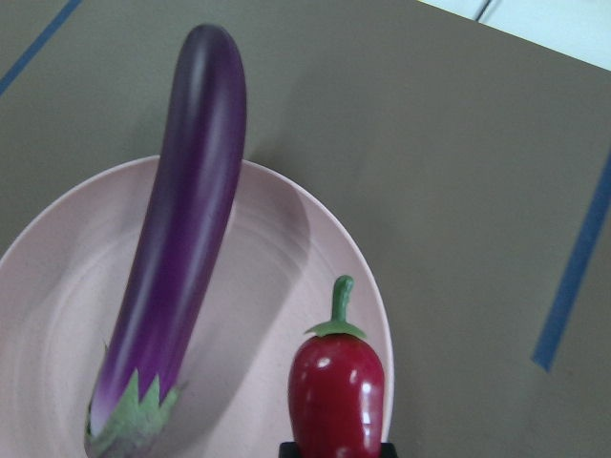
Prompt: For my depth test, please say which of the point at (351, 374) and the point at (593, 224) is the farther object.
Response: The point at (593, 224).

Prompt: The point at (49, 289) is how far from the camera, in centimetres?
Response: 26.1 cm.

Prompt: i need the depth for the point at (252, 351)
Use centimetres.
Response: 24.4 cm.

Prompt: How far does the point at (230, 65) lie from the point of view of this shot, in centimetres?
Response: 22.9 cm.

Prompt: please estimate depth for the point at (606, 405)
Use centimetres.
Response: 22.6 cm.

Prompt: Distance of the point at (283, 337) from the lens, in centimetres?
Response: 24.5 cm.

